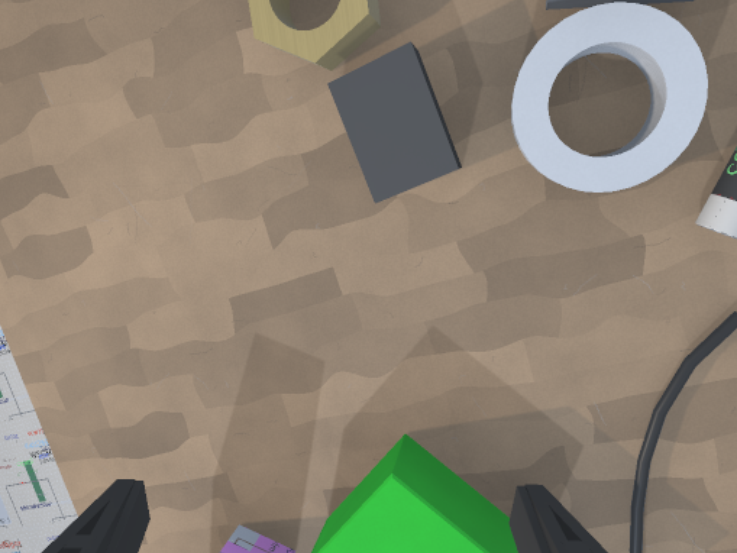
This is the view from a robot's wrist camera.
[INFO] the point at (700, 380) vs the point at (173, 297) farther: the point at (173, 297)
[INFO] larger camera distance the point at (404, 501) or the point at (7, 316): the point at (7, 316)
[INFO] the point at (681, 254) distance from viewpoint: 199 millimeters
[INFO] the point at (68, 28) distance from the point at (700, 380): 266 millimeters
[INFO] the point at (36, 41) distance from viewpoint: 232 millimeters
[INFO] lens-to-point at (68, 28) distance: 228 millimeters
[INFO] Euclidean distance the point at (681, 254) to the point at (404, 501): 124 millimeters
